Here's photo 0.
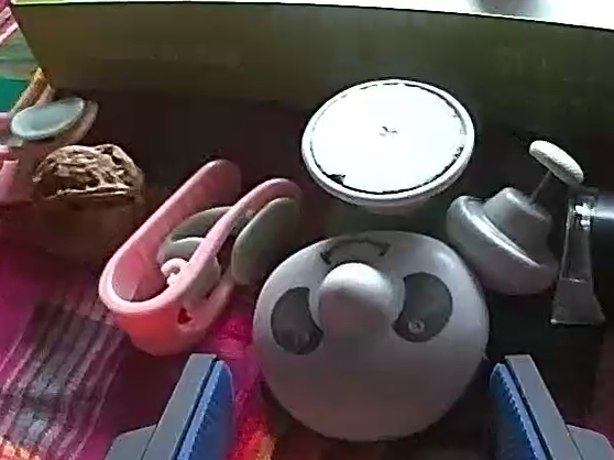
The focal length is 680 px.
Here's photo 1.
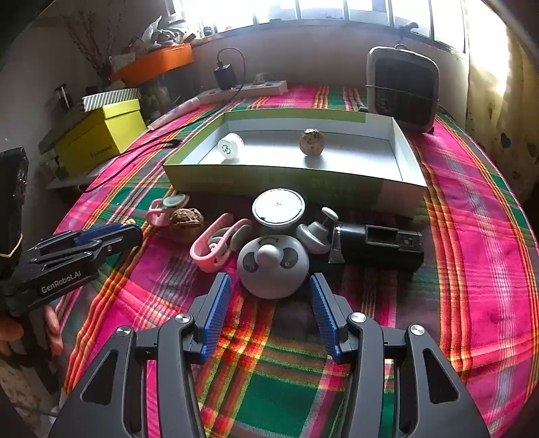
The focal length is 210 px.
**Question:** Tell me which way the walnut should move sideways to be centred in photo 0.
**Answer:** right

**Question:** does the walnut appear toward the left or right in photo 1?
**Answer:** left

